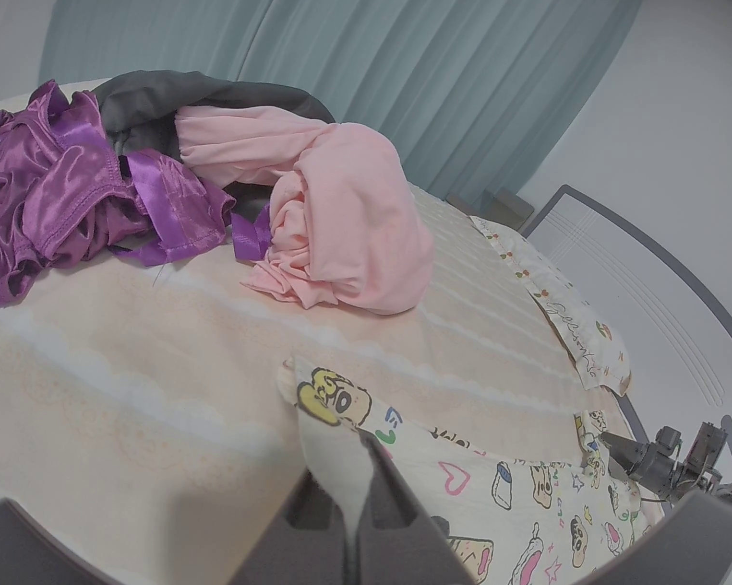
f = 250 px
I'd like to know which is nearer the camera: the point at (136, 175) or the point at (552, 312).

The point at (136, 175)

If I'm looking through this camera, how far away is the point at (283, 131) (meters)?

0.158 metres

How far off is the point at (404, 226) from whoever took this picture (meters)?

0.172 metres

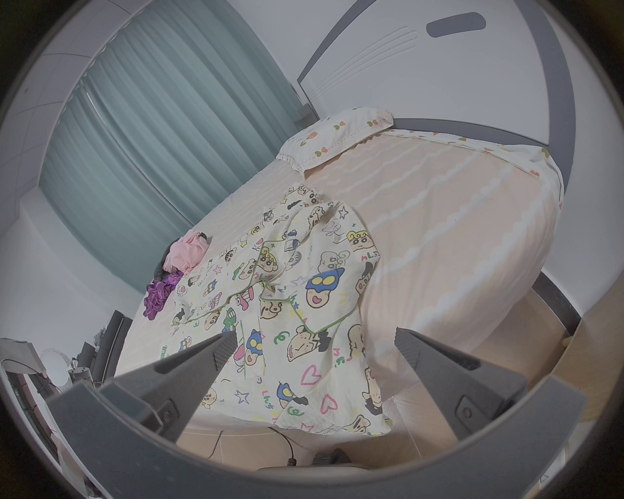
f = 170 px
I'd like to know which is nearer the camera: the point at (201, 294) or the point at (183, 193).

The point at (201, 294)

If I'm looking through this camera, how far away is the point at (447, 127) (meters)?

0.320 metres

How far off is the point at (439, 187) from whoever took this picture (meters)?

0.229 metres

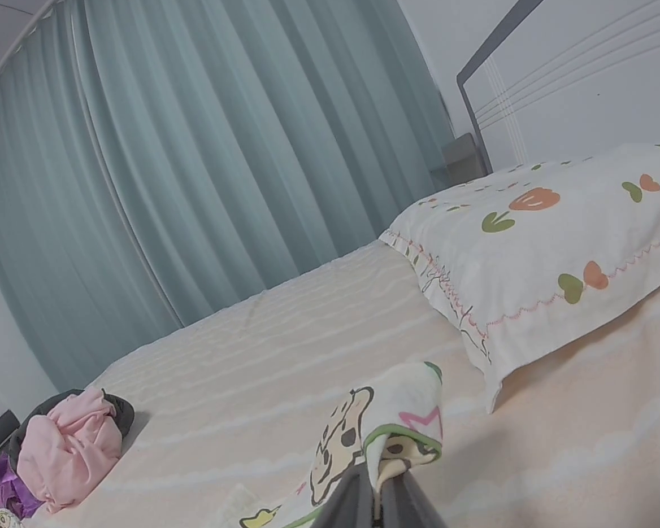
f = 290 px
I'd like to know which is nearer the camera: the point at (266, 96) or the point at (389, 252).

The point at (389, 252)

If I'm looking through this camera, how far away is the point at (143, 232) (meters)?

1.454 metres

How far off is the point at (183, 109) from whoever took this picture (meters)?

1.317 metres

